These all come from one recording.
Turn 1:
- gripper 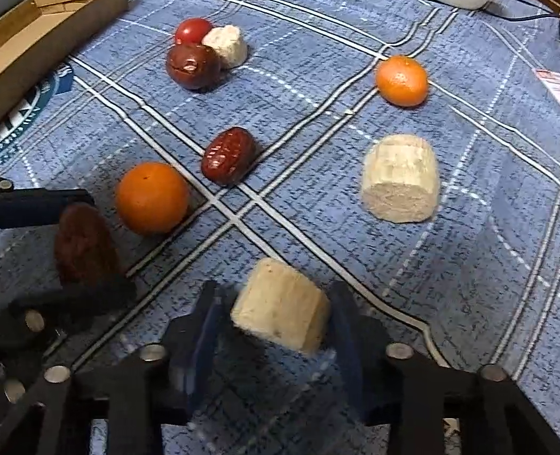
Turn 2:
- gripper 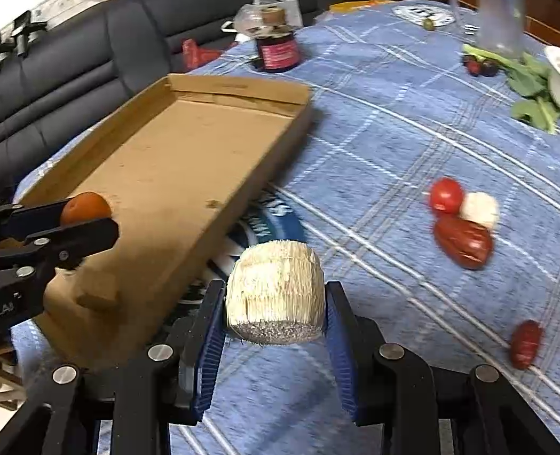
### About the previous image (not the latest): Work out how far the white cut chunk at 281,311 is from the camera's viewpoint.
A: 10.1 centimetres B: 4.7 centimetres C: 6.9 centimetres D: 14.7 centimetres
A: 10.1 centimetres

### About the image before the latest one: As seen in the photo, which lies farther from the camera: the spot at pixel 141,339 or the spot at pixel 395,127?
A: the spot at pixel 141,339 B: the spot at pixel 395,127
B: the spot at pixel 395,127

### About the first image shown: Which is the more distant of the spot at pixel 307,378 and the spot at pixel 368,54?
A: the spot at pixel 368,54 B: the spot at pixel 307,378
A: the spot at pixel 368,54

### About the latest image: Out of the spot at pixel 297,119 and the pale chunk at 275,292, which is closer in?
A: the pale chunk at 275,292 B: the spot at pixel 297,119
A: the pale chunk at 275,292

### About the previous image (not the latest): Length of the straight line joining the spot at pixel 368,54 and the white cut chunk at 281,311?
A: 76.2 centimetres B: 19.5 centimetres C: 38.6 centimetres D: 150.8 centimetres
B: 19.5 centimetres

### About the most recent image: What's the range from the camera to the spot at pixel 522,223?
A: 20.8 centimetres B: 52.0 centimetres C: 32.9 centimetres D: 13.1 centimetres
A: 20.8 centimetres

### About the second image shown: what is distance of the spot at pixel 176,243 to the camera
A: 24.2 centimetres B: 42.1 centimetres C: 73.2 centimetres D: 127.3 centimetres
A: 24.2 centimetres

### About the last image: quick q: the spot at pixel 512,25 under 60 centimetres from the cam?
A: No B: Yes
B: Yes

